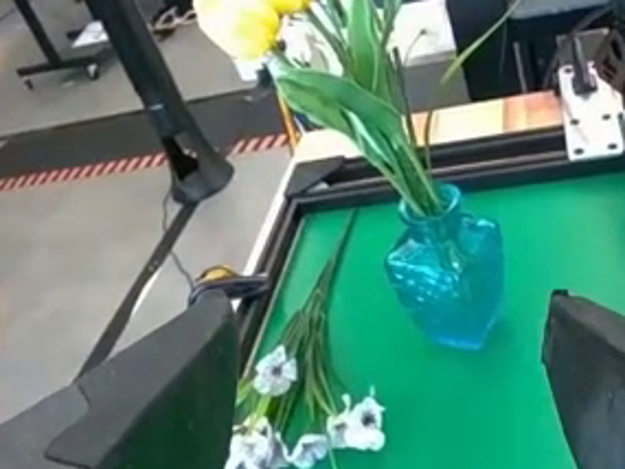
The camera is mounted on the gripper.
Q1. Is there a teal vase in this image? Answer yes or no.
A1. Yes

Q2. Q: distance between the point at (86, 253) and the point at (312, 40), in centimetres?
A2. They're about 229.2 centimeters apart.

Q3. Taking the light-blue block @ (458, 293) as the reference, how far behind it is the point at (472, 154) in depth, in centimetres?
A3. I can't see the light-blue block here.

